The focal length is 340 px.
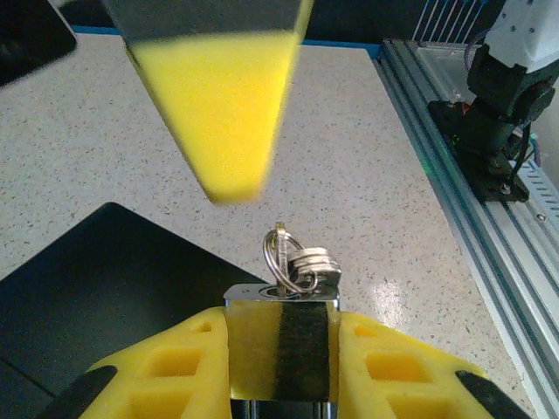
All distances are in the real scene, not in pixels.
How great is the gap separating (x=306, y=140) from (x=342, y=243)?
0.545 ft

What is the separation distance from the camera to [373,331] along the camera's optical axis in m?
0.08

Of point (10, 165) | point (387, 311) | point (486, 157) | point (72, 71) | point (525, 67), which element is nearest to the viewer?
point (387, 311)

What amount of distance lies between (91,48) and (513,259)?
26.81 inches

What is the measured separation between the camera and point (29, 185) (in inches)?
14.64

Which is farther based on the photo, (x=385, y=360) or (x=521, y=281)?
(x=521, y=281)

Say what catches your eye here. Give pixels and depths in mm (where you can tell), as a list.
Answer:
- black rectangular box [105, 288]
- small brass-bodied padlock [271, 302]: 83 mm

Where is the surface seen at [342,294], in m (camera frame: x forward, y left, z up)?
(0.330, -0.061, -0.083)

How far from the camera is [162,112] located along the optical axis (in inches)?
2.98

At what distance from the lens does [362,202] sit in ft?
1.33

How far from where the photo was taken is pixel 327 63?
600 millimetres

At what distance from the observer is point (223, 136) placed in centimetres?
8.0

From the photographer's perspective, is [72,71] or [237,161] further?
[72,71]

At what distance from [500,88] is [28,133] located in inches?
22.39

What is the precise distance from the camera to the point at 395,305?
12.90 inches

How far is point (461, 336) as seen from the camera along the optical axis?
1.034 feet

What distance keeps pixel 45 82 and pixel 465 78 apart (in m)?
0.69

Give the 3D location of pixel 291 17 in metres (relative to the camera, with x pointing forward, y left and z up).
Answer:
(0.072, -0.003, 0.041)
